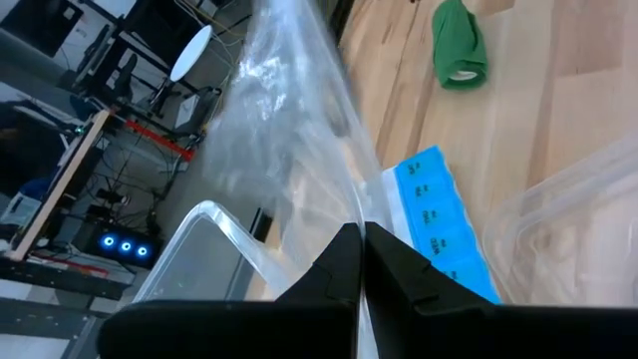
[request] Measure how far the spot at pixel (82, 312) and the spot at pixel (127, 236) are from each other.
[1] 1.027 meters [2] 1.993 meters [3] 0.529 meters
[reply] 2
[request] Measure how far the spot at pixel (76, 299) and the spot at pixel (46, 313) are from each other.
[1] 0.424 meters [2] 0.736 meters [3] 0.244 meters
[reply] 2
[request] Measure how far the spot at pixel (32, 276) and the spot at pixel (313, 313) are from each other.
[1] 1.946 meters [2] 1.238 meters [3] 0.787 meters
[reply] 1
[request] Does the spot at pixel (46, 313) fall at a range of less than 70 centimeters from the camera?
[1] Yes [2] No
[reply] 2
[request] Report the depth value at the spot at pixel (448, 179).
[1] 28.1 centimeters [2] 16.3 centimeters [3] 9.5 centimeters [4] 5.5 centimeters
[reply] 1
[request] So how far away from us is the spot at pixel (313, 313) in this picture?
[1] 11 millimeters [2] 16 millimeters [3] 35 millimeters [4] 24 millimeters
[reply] 3
